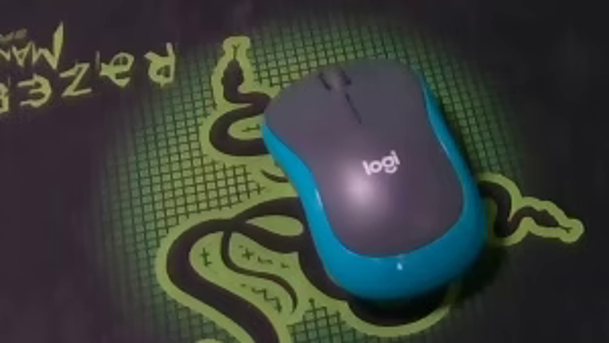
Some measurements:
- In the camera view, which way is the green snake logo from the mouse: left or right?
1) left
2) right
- 1) left
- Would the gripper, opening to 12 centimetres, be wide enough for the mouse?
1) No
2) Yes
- 2) Yes
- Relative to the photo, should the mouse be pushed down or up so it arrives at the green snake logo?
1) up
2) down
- 2) down
